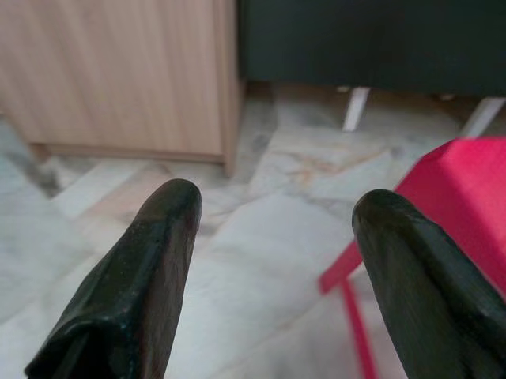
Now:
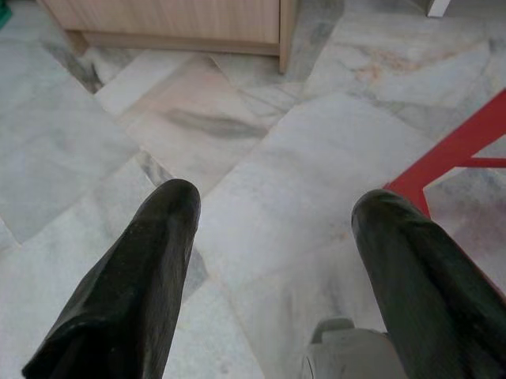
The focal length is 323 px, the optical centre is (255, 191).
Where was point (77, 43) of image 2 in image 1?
[39, 153]
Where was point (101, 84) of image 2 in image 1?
[59, 190]
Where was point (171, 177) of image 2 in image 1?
hidden
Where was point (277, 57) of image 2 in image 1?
[224, 163]
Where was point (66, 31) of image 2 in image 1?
[29, 144]
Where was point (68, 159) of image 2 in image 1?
[17, 265]
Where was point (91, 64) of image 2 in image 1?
[50, 172]
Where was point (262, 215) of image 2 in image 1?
[214, 309]
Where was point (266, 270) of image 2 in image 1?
[219, 366]
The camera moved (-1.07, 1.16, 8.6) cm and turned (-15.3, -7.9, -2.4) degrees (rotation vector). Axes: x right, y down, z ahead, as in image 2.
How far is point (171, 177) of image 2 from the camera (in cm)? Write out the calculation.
Match in image 1: hidden, so can't triangulate
Depth ≈ 70.6 cm
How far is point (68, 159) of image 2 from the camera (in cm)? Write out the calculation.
Match in image 1: (17, 265)
Lens distortion: small
Without the rotation = (17, 265) rotated by (15.3, 7.9, 2.4) degrees = (83, 167)
Parallax in x = 83 - 68 = 15 px
Pixels from centre = 83 - 255 = -172 px
Depth = (focal length · move right - pixels from centre · move ahead) / parallax = (323 · (-1.07) - (-172) · 8.6) / 15 = (-345.61 - (-1479.2)) / 15 = 1133.59 / 15 = 75.6 cm
